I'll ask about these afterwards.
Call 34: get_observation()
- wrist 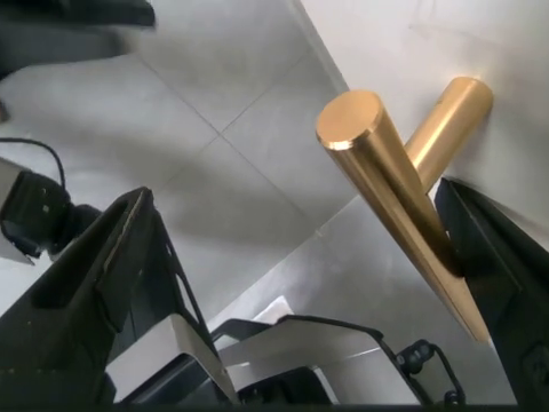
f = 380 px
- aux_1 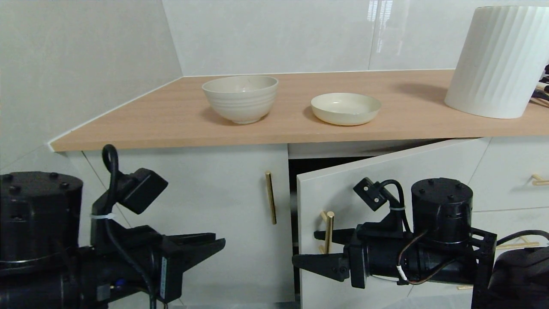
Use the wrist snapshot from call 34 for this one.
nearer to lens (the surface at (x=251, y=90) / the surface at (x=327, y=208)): The surface at (x=251, y=90).
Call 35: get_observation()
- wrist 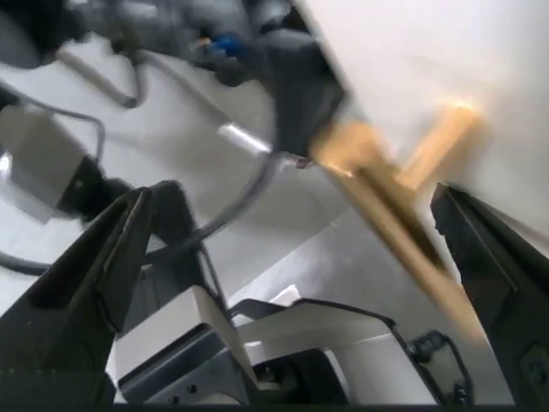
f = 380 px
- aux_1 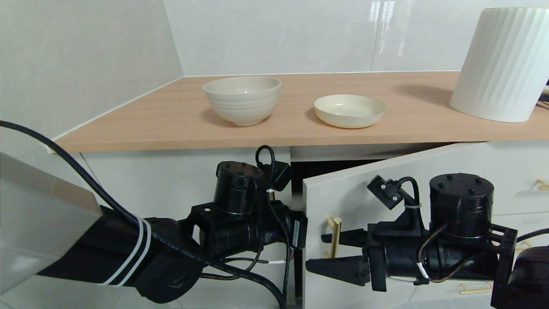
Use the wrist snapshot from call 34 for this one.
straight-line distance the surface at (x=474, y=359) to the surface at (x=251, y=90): 57.0 cm.
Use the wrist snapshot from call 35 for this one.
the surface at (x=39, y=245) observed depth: 76.2 cm.
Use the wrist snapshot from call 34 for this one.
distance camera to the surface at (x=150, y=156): 64.8 cm.
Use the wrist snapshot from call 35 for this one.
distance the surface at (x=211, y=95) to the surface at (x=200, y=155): 12.1 cm.
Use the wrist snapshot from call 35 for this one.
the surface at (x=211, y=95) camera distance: 63.7 cm.
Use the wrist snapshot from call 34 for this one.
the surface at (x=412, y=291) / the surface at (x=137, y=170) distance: 55.6 cm.
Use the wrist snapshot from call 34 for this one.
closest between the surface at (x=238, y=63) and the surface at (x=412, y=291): The surface at (x=238, y=63).
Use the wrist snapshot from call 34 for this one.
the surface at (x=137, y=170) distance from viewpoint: 66.2 cm.
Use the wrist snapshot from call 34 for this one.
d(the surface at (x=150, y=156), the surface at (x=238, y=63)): 22.1 cm.
